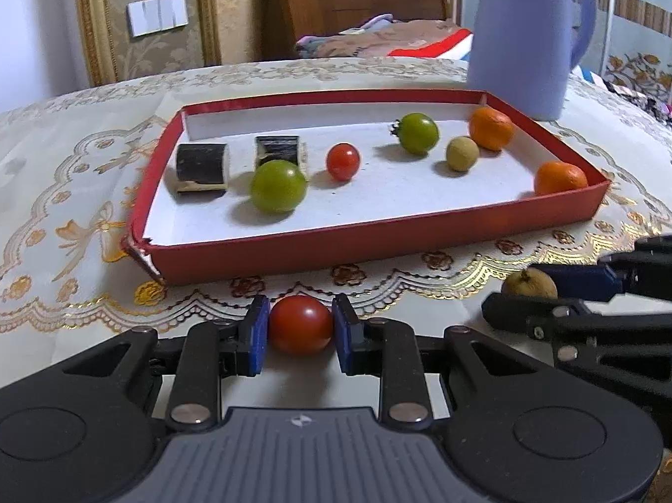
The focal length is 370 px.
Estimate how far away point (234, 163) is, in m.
0.294
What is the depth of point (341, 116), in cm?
34.6
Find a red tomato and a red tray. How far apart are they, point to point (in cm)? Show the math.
Red tomato: pixel (300, 323), depth: about 13.1 cm
Red tray: pixel (354, 238), depth: about 18.3 cm
Offset across the image: about 3.8 cm
Depth offset = 18.3 - 13.1 = 5.2 cm
Straight-line distance = sqrt(offset across the image^2 + depth offset^2) = sqrt(3.8^2 + 5.2^2) = 6.4 cm
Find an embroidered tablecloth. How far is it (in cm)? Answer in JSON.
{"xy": [31, 193], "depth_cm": 27.5}
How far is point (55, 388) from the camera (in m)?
0.058
